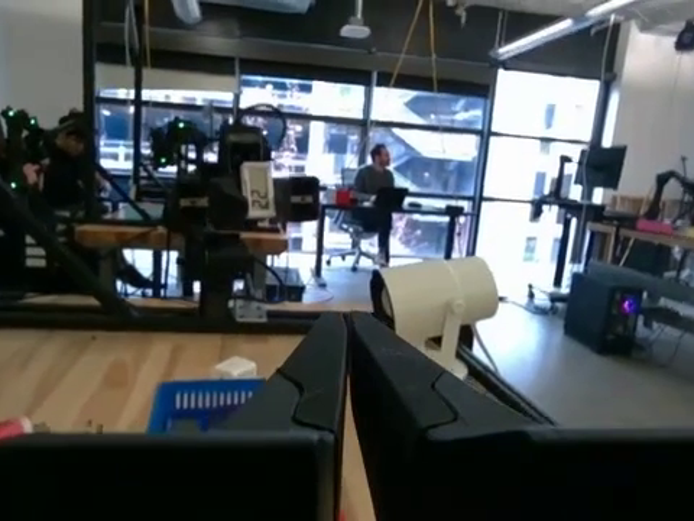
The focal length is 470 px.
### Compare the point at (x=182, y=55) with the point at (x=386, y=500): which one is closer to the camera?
the point at (x=386, y=500)

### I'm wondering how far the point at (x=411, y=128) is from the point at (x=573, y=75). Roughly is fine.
1.6 m

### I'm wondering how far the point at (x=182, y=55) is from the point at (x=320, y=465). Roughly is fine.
4.5 m

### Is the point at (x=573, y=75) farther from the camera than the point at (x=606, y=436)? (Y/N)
Y

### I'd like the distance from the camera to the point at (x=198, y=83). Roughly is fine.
3.9 m

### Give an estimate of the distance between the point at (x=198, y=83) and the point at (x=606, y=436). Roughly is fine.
4.3 m

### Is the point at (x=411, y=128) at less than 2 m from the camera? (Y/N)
N

